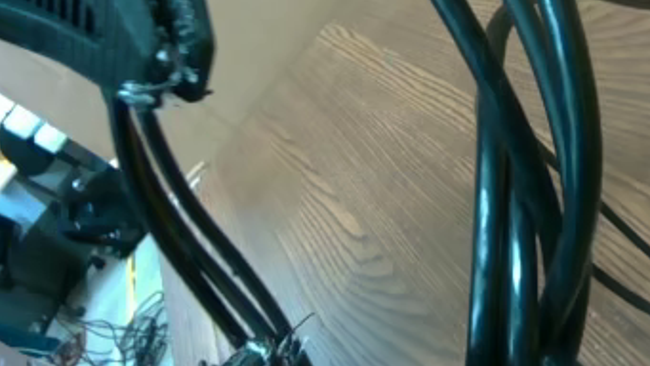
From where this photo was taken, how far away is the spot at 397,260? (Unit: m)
0.522
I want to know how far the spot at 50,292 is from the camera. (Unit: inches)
138.9
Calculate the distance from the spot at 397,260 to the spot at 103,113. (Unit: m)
0.566
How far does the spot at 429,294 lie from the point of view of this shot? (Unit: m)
0.470
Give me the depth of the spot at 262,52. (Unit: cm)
95.3
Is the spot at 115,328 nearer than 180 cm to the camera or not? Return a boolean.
False
